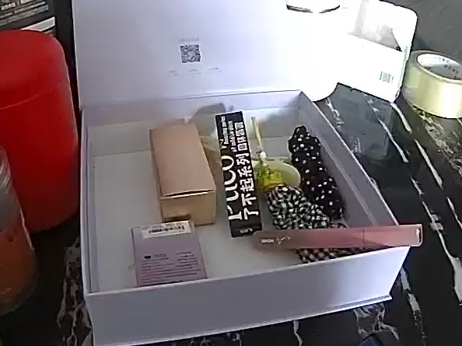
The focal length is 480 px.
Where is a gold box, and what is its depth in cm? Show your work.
Position in the image: (183, 173)
Edges: (155, 178), (211, 170)
Apparent size = sqrt((211 - 155)^2 + (178 - 170)^2) = 57 px
Physical size: about 4.6 cm
Depth = focal length * physical size / apparent size = 480 * 4.6 / 57 = 38.7 cm
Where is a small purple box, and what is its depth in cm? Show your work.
Position in the image: (169, 257)
Edges: (133, 258), (200, 248)
Apparent size = sqrt((200 - 133)^2 + (258 - 248)^2) = 68 px
Physical size: about 5.1 cm
Depth = focal length * physical size / apparent size = 480 * 5.1 / 68 = 36.0 cm
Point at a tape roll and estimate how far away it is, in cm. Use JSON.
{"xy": [439, 84], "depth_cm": 51.0}
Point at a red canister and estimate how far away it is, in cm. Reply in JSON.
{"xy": [19, 129], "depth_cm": 33.4}
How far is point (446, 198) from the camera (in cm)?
41.5
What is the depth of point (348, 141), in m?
0.492
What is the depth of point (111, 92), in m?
0.445
